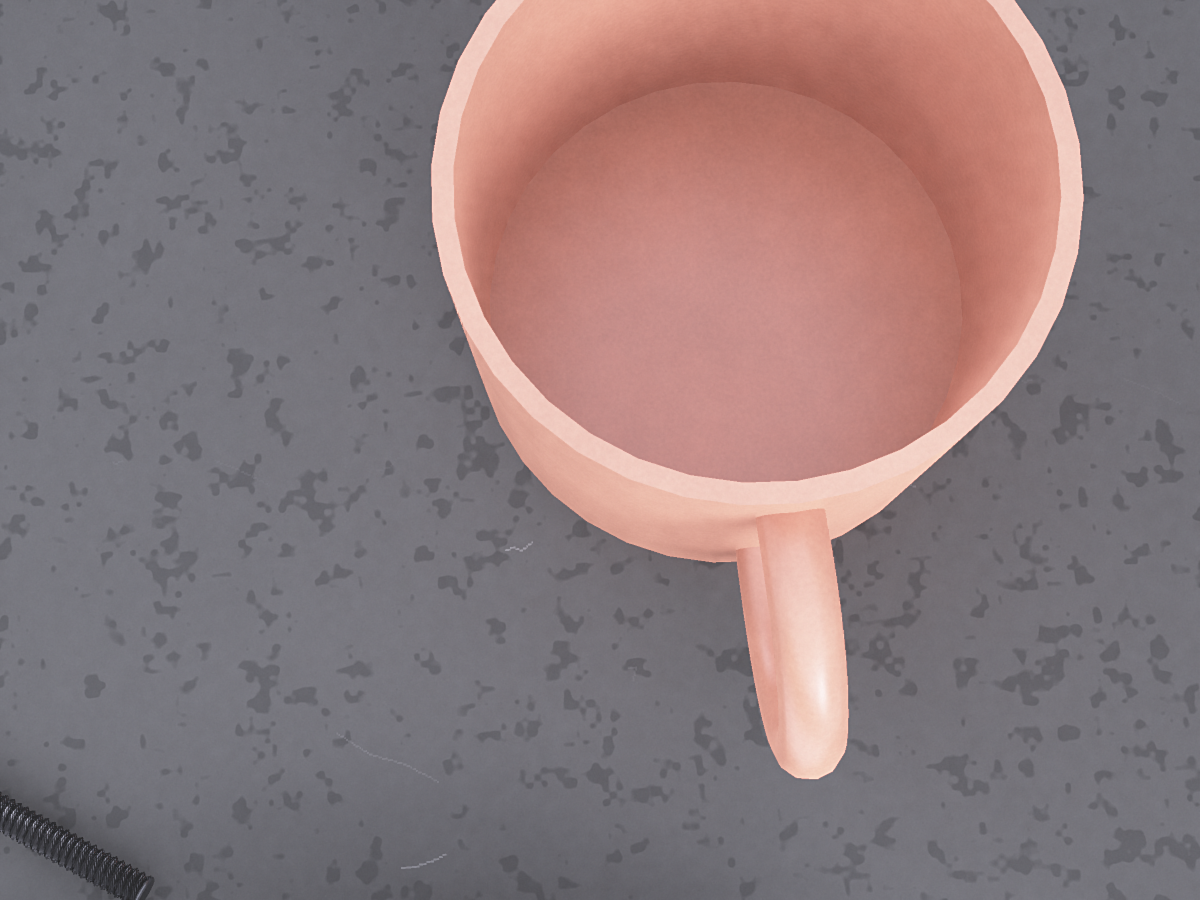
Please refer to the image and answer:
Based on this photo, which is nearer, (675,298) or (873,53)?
(873,53)

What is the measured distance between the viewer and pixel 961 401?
0.933 feet

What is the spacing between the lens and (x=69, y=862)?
30.7 centimetres

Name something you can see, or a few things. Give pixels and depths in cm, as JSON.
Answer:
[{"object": "mug", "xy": [754, 275], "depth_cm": 32.4}]

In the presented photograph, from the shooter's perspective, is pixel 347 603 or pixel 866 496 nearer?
pixel 866 496

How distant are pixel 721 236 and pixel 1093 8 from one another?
0.08 metres

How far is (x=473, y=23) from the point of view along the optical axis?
336 millimetres

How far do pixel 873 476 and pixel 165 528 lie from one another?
136 millimetres

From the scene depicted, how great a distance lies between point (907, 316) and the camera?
0.32 metres

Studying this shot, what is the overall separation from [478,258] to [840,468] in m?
0.07

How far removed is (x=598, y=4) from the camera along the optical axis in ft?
0.92

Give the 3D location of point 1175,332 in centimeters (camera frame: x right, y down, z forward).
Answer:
(10.1, -2.1, 32.6)

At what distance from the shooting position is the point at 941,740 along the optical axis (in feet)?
1.03

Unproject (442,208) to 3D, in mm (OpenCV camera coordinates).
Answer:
(-21, -33, 251)

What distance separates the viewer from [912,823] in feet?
1.03

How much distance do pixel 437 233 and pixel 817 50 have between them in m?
0.09

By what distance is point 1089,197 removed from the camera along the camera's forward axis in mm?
330

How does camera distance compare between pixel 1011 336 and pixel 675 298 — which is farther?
pixel 675 298
